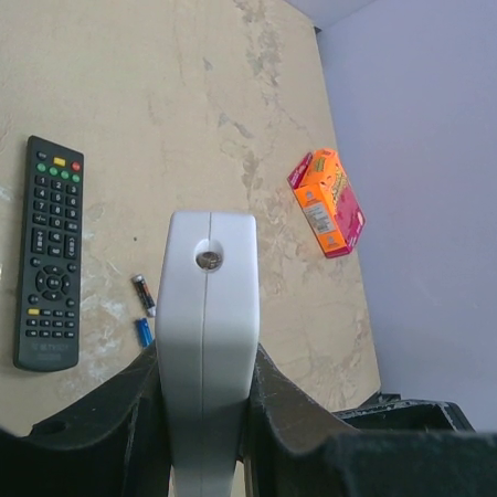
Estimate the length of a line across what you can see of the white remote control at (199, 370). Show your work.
Actual size ≈ 1.9 cm
Edge pixels: (159, 370), (252, 370)
Size in pixels = 252 - 159 = 93 px
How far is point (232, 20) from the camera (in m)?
0.603
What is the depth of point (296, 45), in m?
0.737
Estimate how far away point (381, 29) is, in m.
0.781
